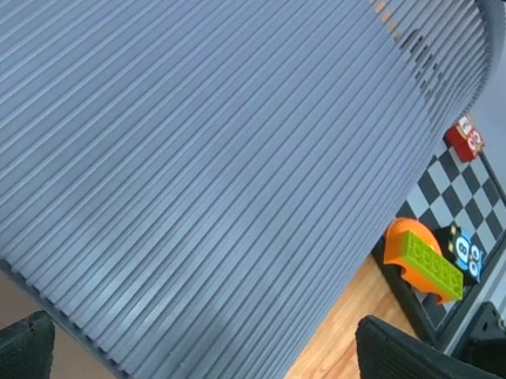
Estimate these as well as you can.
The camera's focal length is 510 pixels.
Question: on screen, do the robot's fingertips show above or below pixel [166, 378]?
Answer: In the shot, the robot's fingertips are above pixel [166, 378].

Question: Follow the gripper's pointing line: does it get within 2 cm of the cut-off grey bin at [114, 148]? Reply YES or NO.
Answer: NO

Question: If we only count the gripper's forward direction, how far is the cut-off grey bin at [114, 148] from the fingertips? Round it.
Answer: 0.05 m or so.

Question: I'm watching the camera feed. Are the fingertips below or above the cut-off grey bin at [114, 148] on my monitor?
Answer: In the picture, the fingertips are below the cut-off grey bin at [114, 148].

